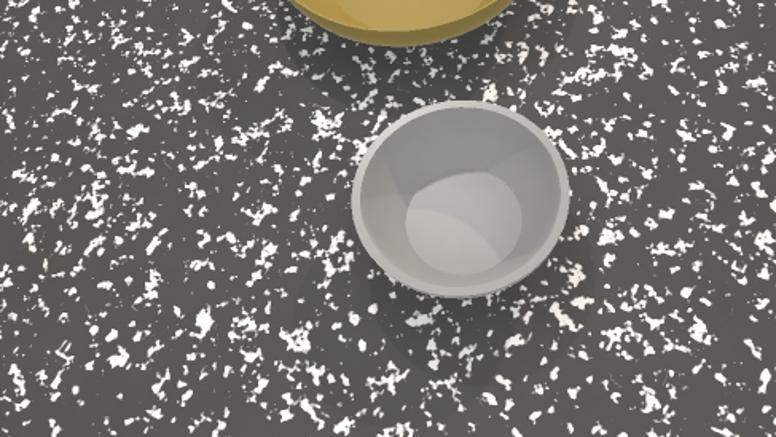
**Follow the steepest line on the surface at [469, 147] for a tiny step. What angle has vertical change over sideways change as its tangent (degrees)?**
51°

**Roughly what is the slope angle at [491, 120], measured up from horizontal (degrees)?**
73°

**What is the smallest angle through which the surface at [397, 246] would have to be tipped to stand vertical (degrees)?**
39°

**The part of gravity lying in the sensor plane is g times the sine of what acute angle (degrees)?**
26°

